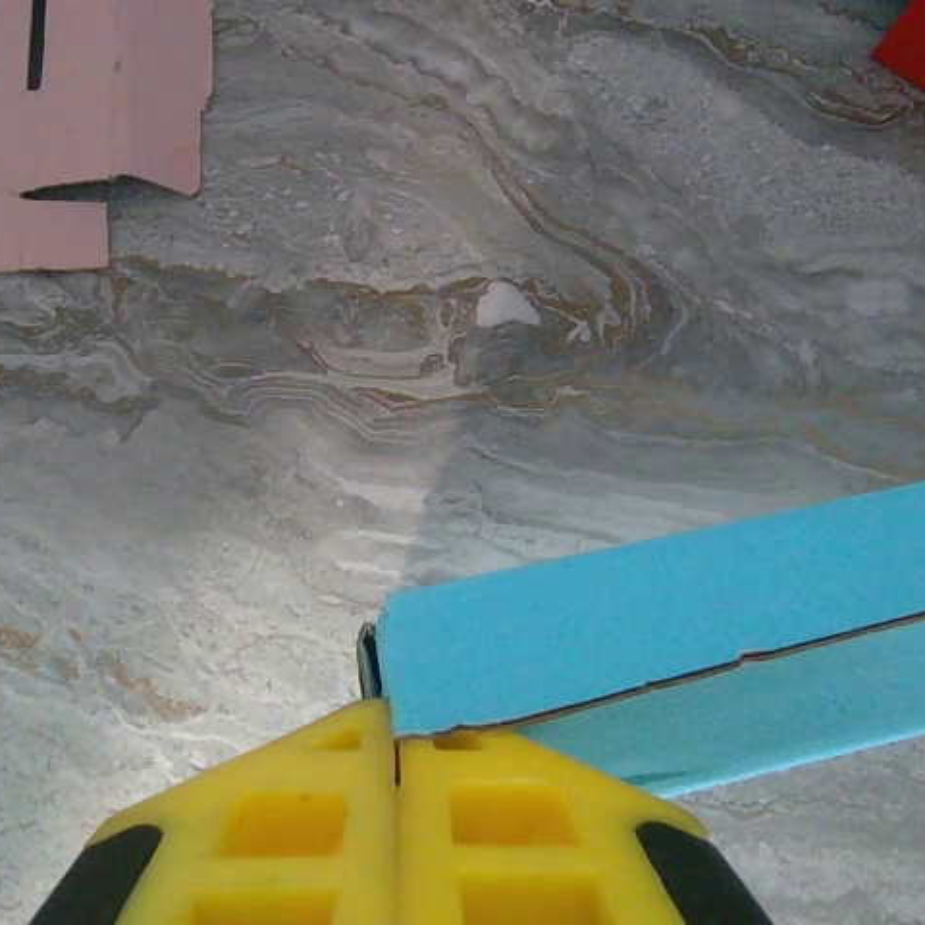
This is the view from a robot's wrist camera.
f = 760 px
Suppose a sheet of paper hides the photo's left half. Would most of the paper box at pixel (696, 660) be hidden? No.
Would the paper box at pixel (696, 660) appear on the right or left if this photo were shown unmirrored? Right.
